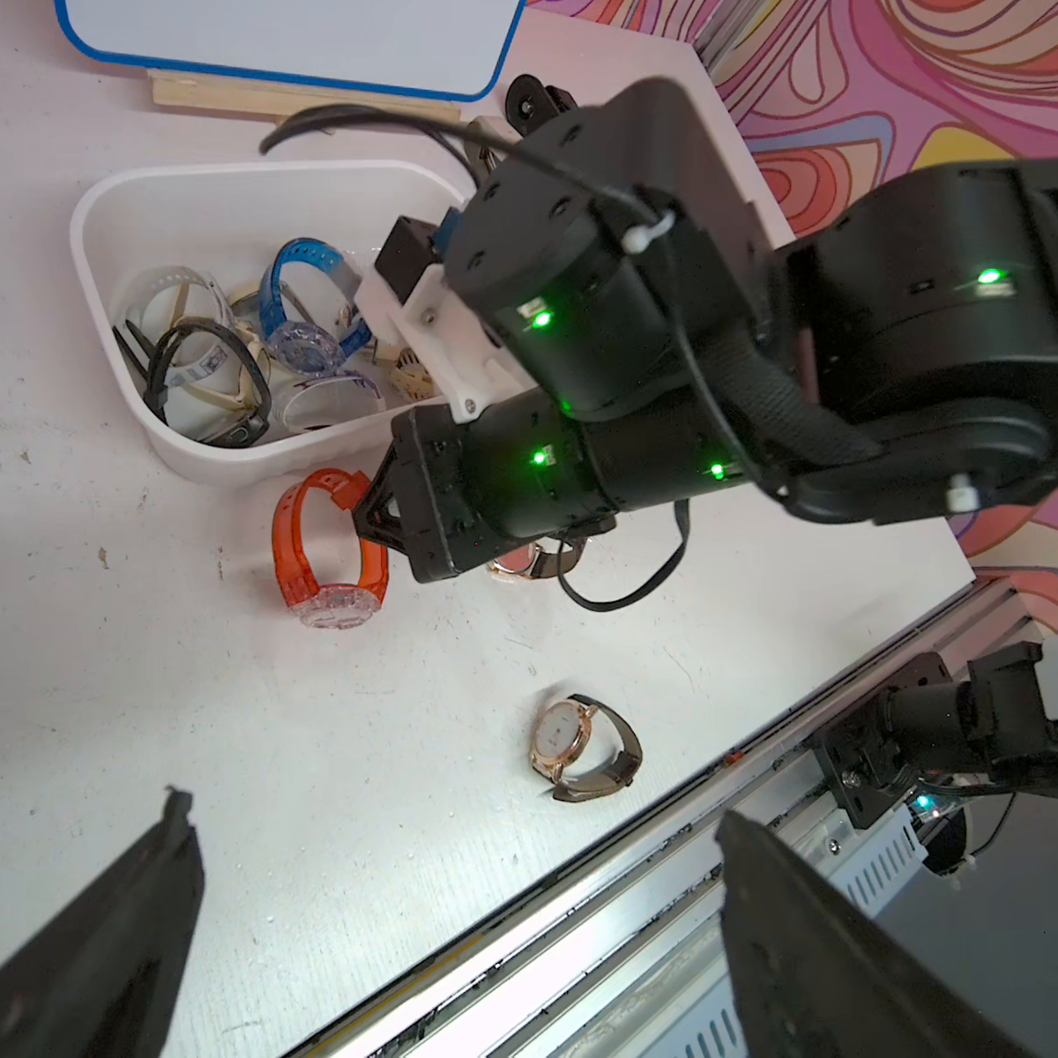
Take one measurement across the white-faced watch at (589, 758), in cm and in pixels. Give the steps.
True size ≈ 6.1 cm
Edges: (552, 704), (613, 792)
Size in the image = √((613 - 552)² + (792 - 704)²) = 107 px
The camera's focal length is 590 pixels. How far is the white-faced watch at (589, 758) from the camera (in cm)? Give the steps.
Distance from the camera = focal length · true size / size in the image = 590 · 6.1 / 107 = 33.6 cm
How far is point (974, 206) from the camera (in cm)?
14.9
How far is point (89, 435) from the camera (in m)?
0.318
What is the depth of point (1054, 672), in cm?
35.9
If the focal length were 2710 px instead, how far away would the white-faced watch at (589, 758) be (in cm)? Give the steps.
Distance from the camera = focal length · true size / size in the image = 2710 · 6.1 / 107 = 154.5 cm
